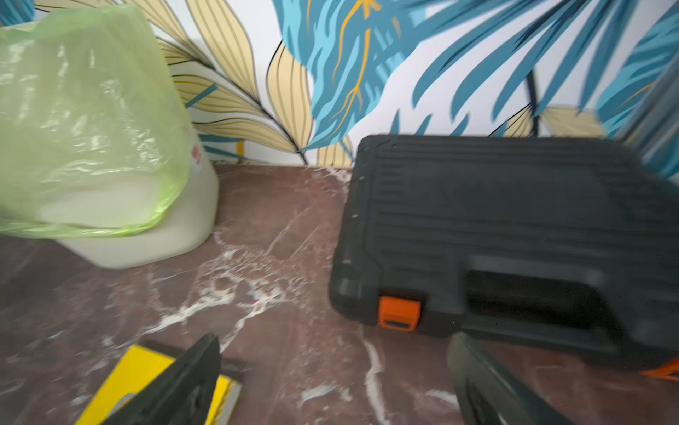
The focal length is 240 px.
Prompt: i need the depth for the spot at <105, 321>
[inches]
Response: Approx. 12.4 in

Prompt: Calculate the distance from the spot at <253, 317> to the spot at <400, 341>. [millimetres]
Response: Approx. 178 mm

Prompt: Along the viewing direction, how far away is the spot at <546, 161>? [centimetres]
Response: Approx. 30.6 cm

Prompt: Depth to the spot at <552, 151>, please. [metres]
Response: Approx. 0.316 m

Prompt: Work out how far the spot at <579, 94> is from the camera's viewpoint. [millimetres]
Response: Approx. 345 mm

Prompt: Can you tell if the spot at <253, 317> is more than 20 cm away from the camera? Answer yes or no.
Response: Yes

